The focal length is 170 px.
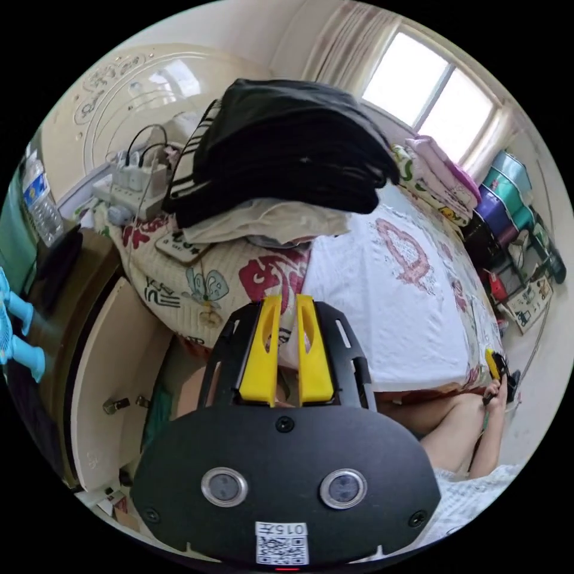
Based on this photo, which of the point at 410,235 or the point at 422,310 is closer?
the point at 422,310

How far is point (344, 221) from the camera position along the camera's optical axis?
10.85 inches

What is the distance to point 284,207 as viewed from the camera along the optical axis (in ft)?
0.800

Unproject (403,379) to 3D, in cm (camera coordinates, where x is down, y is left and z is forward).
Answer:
(20.8, -27.6, 31.6)

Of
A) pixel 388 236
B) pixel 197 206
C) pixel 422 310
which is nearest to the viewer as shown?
pixel 197 206

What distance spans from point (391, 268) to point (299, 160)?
45.7cm

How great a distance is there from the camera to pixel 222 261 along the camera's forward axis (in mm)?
337

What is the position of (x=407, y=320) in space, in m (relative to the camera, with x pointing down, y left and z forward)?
(0.079, -0.337, 0.403)

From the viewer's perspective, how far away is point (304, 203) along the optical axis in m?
0.239

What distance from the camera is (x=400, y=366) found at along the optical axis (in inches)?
13.07

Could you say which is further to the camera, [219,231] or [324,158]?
[219,231]

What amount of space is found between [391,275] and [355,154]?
0.406 m

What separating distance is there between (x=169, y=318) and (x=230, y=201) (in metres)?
0.313

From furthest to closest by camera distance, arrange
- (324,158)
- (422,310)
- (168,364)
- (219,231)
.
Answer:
1. (168,364)
2. (422,310)
3. (219,231)
4. (324,158)

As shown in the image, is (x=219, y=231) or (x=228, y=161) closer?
(x=228, y=161)

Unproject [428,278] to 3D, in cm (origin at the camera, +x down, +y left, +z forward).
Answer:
(-5.8, -56.4, 53.8)

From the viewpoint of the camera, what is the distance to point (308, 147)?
0.159m

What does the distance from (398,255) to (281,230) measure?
0.500m

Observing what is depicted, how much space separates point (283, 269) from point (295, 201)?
169 mm

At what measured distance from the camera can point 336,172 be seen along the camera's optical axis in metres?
0.180

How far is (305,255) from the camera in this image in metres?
0.429

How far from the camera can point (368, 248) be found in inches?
19.59

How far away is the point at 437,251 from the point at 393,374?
87.0 cm
